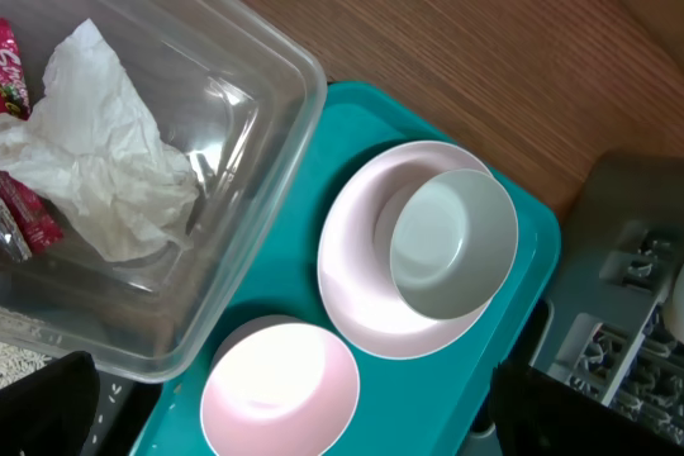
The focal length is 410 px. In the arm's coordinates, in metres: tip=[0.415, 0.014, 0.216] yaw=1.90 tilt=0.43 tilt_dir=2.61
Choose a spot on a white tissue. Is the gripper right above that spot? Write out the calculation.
White tissue: at (88, 153)
Going straight down, the gripper lands at: (194, 222)
Offset right in the image ≈ -0.064 m
Offset up in the image ≈ 0.049 m
Image right, in the arm's axes = (cos(yaw), sin(yaw)) = (cos(1.90), sin(1.90)) = (-0.323, 0.946)
Image up, in the arm's axes = (-sin(yaw), cos(yaw)) = (-0.946, -0.323)
Move = offset right × image right + offset up × image up = -0.064 × (-0.323, 0.946) + 0.049 × (-0.946, -0.323) = (-0.026, -0.076) m
Target = tip + move = (0.415, 0.014) + (-0.026, -0.076) = (0.389, -0.062) m
Distance to move = √((-0.026)² + (-0.076)²) = 0.080 m
Lined up (within 0.02 m)? 0.080 ≥ 0.02, so no
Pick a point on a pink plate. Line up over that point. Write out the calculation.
Pink plate: at (375, 321)
Going straight down, the gripper lands at: (194, 222)
Offset right in the image ≈ 0.150 m
Offset up in the image ≈ -0.091 m
Image right, in the arm's axes = (cos(yaw), sin(yaw)) = (cos(1.90), sin(1.90)) = (-0.323, 0.946)
Image up, in the arm's axes = (-sin(yaw), cos(yaw)) = (-0.946, -0.323)
Move = offset right × image right + offset up × image up = 0.150 × (-0.323, 0.946) + (-0.091) × (-0.946, -0.323) = (0.038, 0.171) m
Target = tip + move = (0.415, 0.014) + (0.038, 0.171) = (0.453, 0.185) m
Distance to move = √(0.038² + 0.171²) = 0.175 m
Lined up already (within 0.02 m)? 0.175 ≥ 0.02, so no
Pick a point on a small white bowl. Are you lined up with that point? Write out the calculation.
Small white bowl: at (454, 241)
Going straight down, the gripper lands at: (194, 222)
Offset right in the image ≈ 0.226 m
Offset up in the image ≈ -0.024 m
Image right, in the arm's axes = (cos(yaw), sin(yaw)) = (cos(1.90), sin(1.90)) = (-0.323, 0.946)
Image up, in the arm's axes = (-sin(yaw), cos(yaw)) = (-0.946, -0.323)
Move = offset right × image right + offset up × image up = 0.226 × (-0.323, 0.946) + (-0.024) × (-0.946, -0.323) = (-0.050, 0.222) m
Target = tip + move = (0.415, 0.014) + (-0.050, 0.222) = (0.365, 0.236) m
Distance to move = √((-0.050)² + 0.222²) = 0.228 m
Lined up (within 0.02 m)? 0.228 ≥ 0.02, so no
